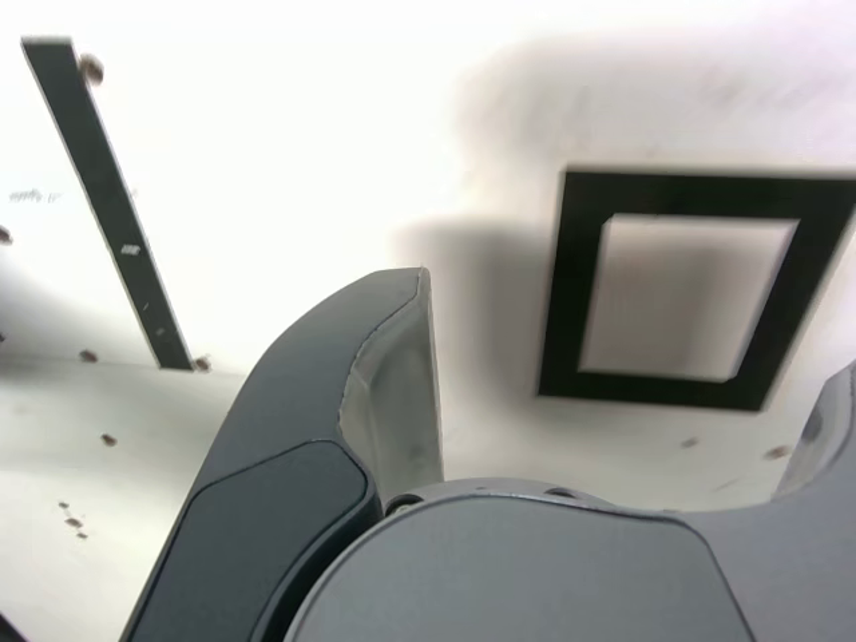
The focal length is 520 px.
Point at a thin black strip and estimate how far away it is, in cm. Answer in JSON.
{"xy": [51, 56], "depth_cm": 18.3}
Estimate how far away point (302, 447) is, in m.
0.07
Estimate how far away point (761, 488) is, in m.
0.25
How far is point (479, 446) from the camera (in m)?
0.26
